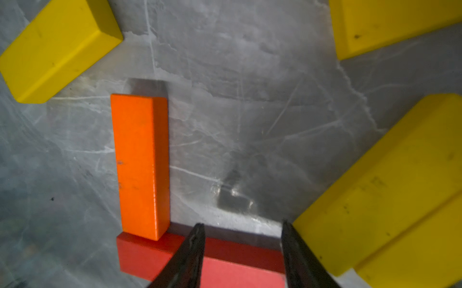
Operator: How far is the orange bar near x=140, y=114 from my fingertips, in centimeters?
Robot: Approx. 8.6 centimetres.
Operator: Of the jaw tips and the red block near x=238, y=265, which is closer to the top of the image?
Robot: The jaw tips.
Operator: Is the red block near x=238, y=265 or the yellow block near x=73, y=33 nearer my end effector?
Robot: The red block.
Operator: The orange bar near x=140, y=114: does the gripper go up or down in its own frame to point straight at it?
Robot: Up.
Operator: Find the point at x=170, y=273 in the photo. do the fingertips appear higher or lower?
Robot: Higher.
